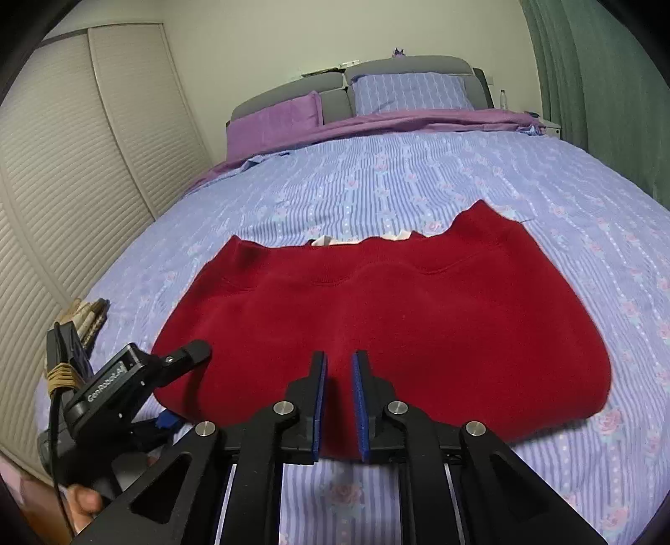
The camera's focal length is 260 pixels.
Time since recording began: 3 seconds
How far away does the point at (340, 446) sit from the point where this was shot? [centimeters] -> ~12.0 cm
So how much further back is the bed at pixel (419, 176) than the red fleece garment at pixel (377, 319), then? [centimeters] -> ~24.2 cm
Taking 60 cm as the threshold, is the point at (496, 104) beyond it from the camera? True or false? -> true
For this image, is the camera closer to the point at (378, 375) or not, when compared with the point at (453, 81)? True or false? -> true
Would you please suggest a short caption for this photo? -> Gripper facing red fabric in a bedroom
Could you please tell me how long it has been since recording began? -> 3 seconds
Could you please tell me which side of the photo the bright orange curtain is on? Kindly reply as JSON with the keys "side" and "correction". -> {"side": "right", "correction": "The curtain is green, not bright orange."}
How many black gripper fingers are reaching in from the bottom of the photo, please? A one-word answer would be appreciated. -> Two
